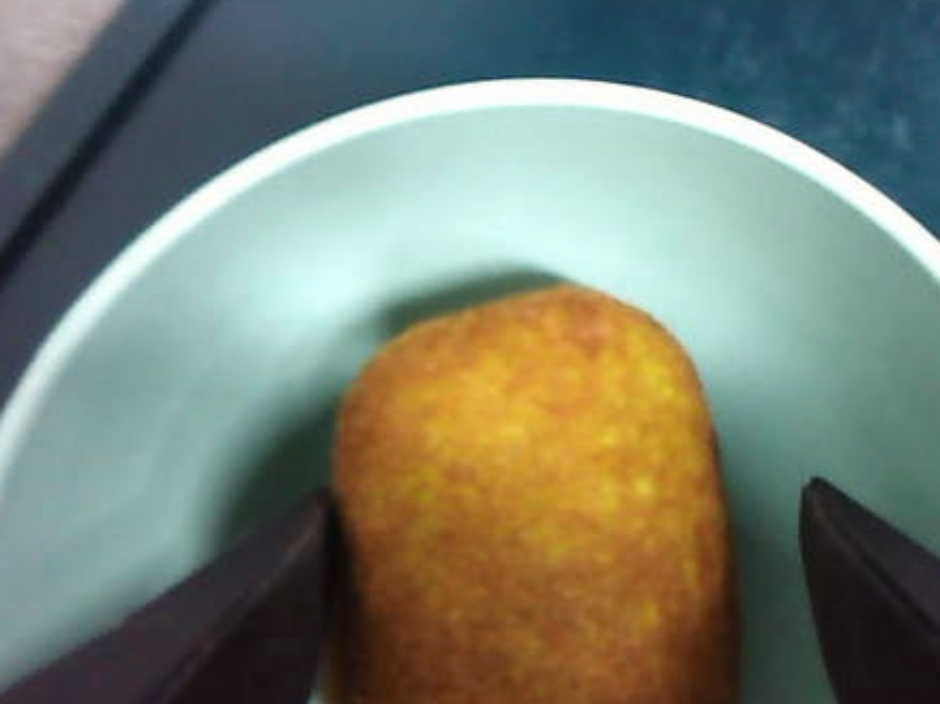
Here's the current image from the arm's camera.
Tell me whether the teal bowl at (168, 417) is left or right of the end effector. Reply in plain English.
I'd say left.
Please report the up or down distance, in the wrist camera image, between the gripper's pointing line and the teal bowl. (in cm) Reply in plain English.
About 1.2 cm up.
Estimate the camera's range to the teal bowl. (in cm) Reply in plain English.
Approximately 12.2 cm.
